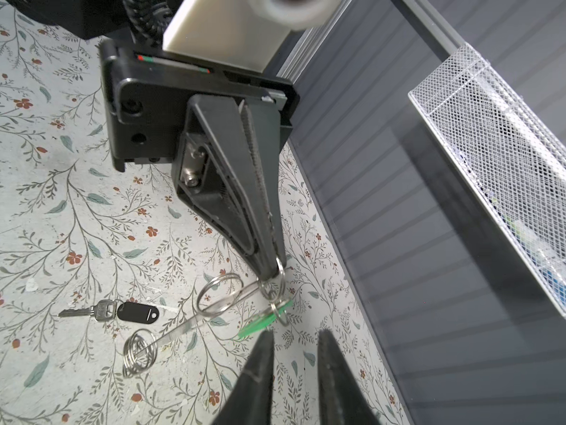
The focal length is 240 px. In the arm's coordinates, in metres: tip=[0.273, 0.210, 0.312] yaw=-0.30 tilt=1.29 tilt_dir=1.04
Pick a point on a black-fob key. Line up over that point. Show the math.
Black-fob key: pixel (131, 312)
Going straight down, the gripper lands at: (125, 406)
Error right in the image ≈ -0.031 m (measured in the arm's xy plane; from this camera angle, the point appears right of the landing spot)
Error up in the image ≈ 0.090 m
Image right, in the arm's axes = (cos(yaw), sin(yaw)) = (cos(-0.30), sin(-0.30)) = (0.955, -0.296)
Image up, in the arm's axes = (-sin(yaw), cos(yaw)) = (0.296, 0.955)
Move = error right · image right + error up · image up = -0.031 · (0.955, -0.296) + 0.090 · (0.296, 0.955) = (-0.003, 0.095) m
Target = tip + move = (0.273, 0.210) + (-0.003, 0.095) = (0.270, 0.305) m
Distance to move = √((-0.003)² + 0.095²) = 0.095 m
Lined up before moving (within 0.02 m)? 0.095 ≥ 0.02, so no
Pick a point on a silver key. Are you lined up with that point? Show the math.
Silver key: pixel (103, 310)
Going straight down, the gripper lands at: (125, 406)
Error right in the image ≈ -0.061 m
Error up in the image ≈ 0.086 m
Image right, in the arm's axes = (cos(yaw), sin(yaw)) = (cos(-0.30), sin(-0.30)) = (0.955, -0.296)
Image up, in the arm's axes = (-sin(yaw), cos(yaw)) = (0.296, 0.955)
Move = error right · image right + error up · image up = -0.061 · (0.955, -0.296) + 0.086 · (0.296, 0.955) = (-0.033, 0.100) m
Target = tip + move = (0.273, 0.210) + (-0.033, 0.100) = (0.240, 0.310) m
Distance to move = √((-0.033)² + 0.100²) = 0.105 m
Lined up (within 0.02 m)? 0.105 ≥ 0.02, so no
